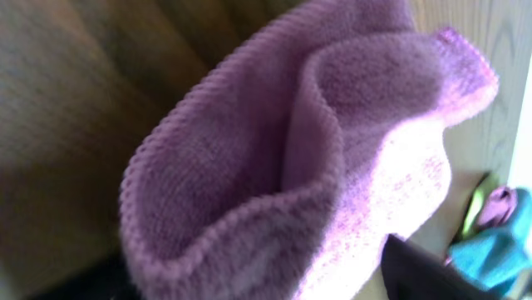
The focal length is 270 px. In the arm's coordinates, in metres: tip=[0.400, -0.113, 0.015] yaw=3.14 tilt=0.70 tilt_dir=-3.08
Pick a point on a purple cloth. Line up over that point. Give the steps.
Purple cloth: pixel (288, 167)
Going straight down, the gripper lands at: (226, 211)
Gap right in the image ≈ 0.009 m
Gap up in the image ≈ 0.030 m
Image right, in the arm's axes = (cos(yaw), sin(yaw)) = (cos(3.14), sin(3.14)) = (-1.000, 0.002)
Image up, in the arm's axes = (-sin(yaw), cos(yaw)) = (-0.002, -1.000)
Move = gap right × image right + gap up × image up = 0.009 × (-1.000, 0.002) + 0.030 × (-0.002, -1.000) = (-0.009, -0.030) m
Target = tip + move = (0.400, -0.113) + (-0.009, -0.030) = (0.391, -0.143) m
Distance to move = √((-0.009)² + (-0.030)²) = 0.031 m
Already lined up (within 0.02 m)? 0.031 ≥ 0.02, so no
